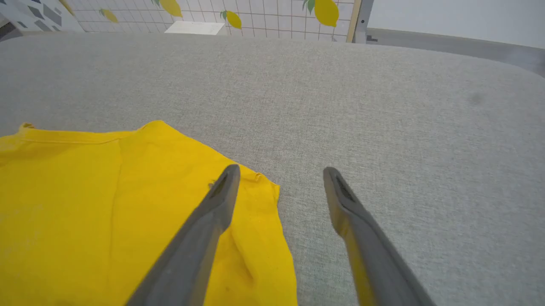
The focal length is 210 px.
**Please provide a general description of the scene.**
A piece of bright yellow fabric lies on the left side of a grey surface, with dark gripper fingers extending into view from below. Beyond the surface is a white backdrop with a grid pattern and yellow lemon motifs, beside a plain pale area.

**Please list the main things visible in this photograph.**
Yellow fabric, grey surface, gripper fingers, lemon-patterned grid backdrop.

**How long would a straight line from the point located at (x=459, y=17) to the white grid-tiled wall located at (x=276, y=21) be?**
65.4 cm

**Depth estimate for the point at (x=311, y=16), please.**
68.6 cm

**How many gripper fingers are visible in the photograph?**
There are two gripper fingers visible.

